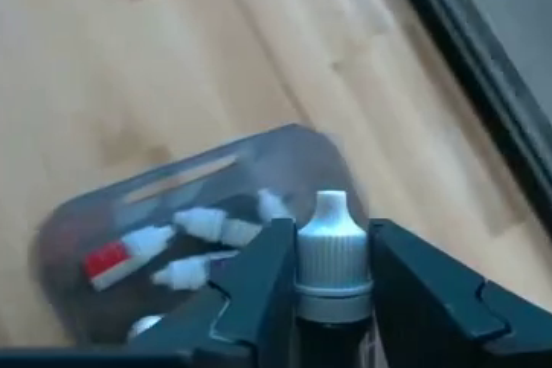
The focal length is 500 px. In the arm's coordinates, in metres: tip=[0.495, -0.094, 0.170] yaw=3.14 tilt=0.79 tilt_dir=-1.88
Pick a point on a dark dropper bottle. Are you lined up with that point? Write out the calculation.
Dark dropper bottle: pixel (326, 289)
Going straight down, the gripper lands at: (342, 246)
Gap right in the image: about -0.008 m
Gap up in the image: about -0.010 m
Image right, in the arm's axes = (cos(yaw), sin(yaw)) = (cos(3.14), sin(3.14)) = (-1.000, 0.002)
Image up, in the arm's axes = (-sin(yaw), cos(yaw)) = (-0.002, -1.000)
Move = gap right * image right + gap up * image up = -0.008 * (-1.000, 0.002) + (-0.010) * (-0.002, -1.000) = (0.008, 0.010) m
New position = tip + move = (0.495, -0.094) + (0.008, 0.010) = (0.503, -0.084) m
Distance to move = sqrt(0.008^2 + 0.010^2) = 0.013 m
Lined up (within 0.02 m)? 0.013 < 0.02, so yes
